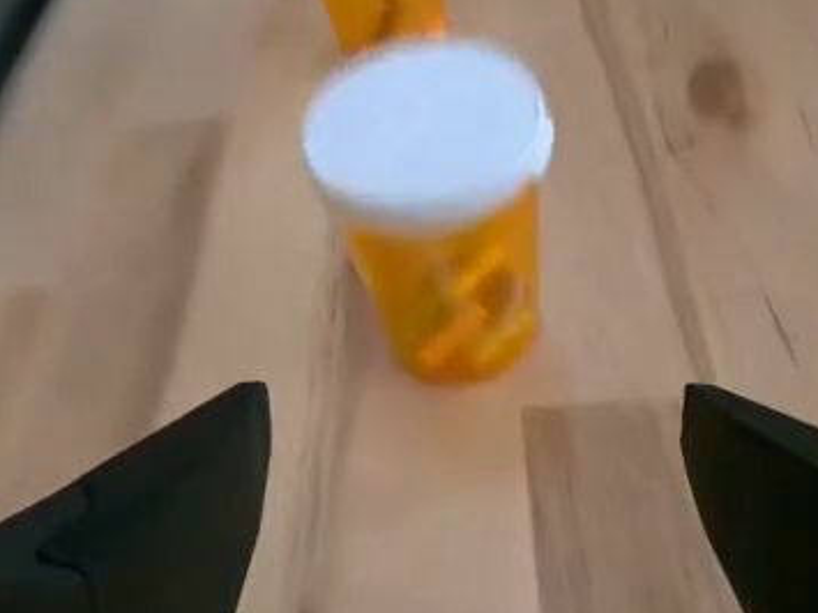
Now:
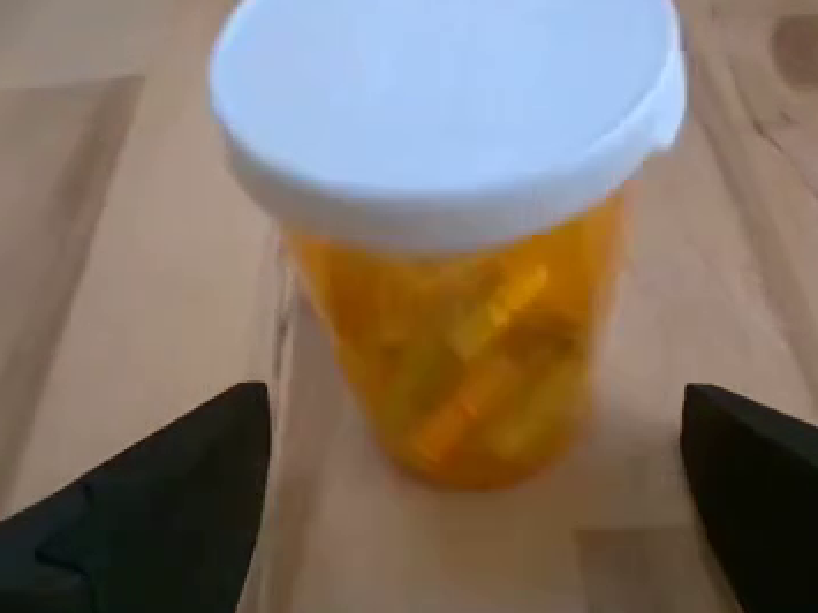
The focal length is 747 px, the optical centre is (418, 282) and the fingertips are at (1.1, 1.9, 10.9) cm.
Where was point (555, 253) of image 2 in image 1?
[489, 235]
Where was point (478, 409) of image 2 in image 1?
[460, 335]
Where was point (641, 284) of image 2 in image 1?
[576, 259]
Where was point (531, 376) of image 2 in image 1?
[491, 314]
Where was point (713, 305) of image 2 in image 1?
[623, 271]
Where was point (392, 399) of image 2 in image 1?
[406, 330]
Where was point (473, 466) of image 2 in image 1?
[458, 372]
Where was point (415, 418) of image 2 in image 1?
[421, 341]
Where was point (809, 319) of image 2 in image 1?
[686, 278]
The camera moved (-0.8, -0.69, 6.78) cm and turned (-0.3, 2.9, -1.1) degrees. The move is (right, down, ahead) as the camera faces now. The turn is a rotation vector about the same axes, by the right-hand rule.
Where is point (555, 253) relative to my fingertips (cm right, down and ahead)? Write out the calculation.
Match in image 1: (489, 235)
Lens distortion: small
With the camera's turn undone = (489, 235) rotated by (0.3, -2.9, 1.1) degrees = (452, 232)
Parallax in x = 452 - 555 = -103 px
Pixels from centre = 452 - 418 = 34 px
Depth = (focal length * move right - pixels from centre * move ahead) / parallax = (747 * (-0.8) - 34 * 6.78) / (-103) = (-597.6 - 230.52) / (-103) = -828.12 / (-103) = 8.0 cm
Right of the camera = (x - centre x) * depth / focal length = (555 - 418) * 8.0 / 747 = 1.5 cm
Down from the camera = (y - centre y) * depth / focal length = (253 - 282) * 8.0 / 747 = -0.3 cm
Offset = (right, down, depth) - fingertips = (1.5, -0.3, 8.0) - (1.1, 1.9, 10.9) = (0.4, -2.2, -2.9) cm
If I closed now, would that point be between the fingertips? no
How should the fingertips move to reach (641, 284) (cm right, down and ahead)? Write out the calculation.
Match in image 1: (576, 259)
Lens distortion: small
With the camera's turn undone = (576, 259) rotated by (0.3, -2.9, 1.1) degrees = (537, 258)
Parallax in x = 537 - 641 = -104 px
Pixels from centre = 537 - 418 = 119 px
Depth = (focal length * move right - pixels from centre * move ahead) / parallax = (747 * (-0.8) - 119 * 6.78) / (-104) = (-597.6 - 806.82) / (-104) = -1404.42 / (-104) = 13.5 cm
Right of the camera = (x - centre x) * depth / focal length = (641 - 418) * 13.5 / 747 = 4.0 cm
Down from the camera = (y - centre y) * depth / focal length = (284 - 282) * 13.5 / 747 = 0.0 cm
Offset = (right, down, depth) - fingertips = (4.0, 0.0, 13.5) - (1.1, 1.9, 10.9) = (2.9, -1.9, 2.6) cm
If I closed now, would that point be between the fingertips? no
